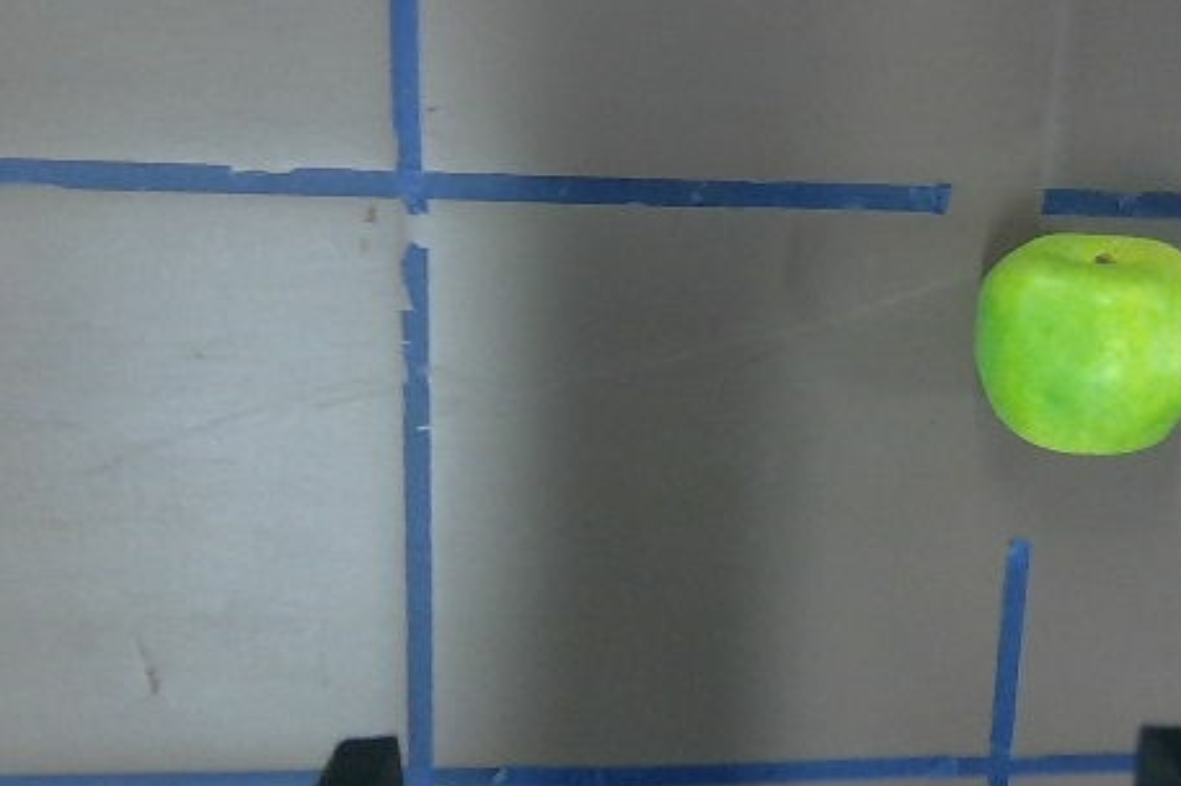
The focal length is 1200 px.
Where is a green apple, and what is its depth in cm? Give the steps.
Pixel: (1094, 321)
Edges: (1093, 236), (1093, 453)
Size in pixels = 453 - 236 = 217 px
Real size: about 7.5 cm
Depth = focal length * real size / size in pixels = 1200 * 7.5 / 217 = 41.5 cm
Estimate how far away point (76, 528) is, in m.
0.447
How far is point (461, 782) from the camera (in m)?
0.483
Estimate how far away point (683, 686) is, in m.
0.482
